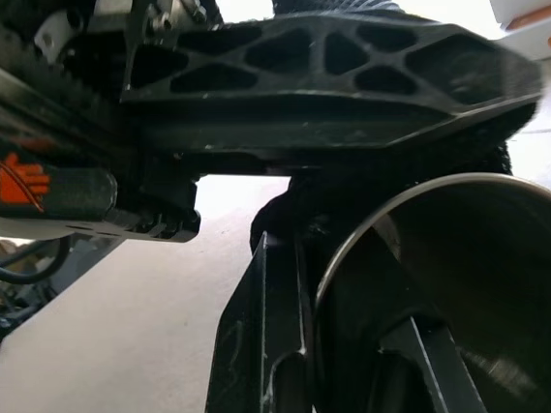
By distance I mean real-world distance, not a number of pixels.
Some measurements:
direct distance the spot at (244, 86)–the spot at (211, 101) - 0.006 metres
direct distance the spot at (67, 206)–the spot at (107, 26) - 0.036 metres
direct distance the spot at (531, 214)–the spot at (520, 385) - 0.043 metres
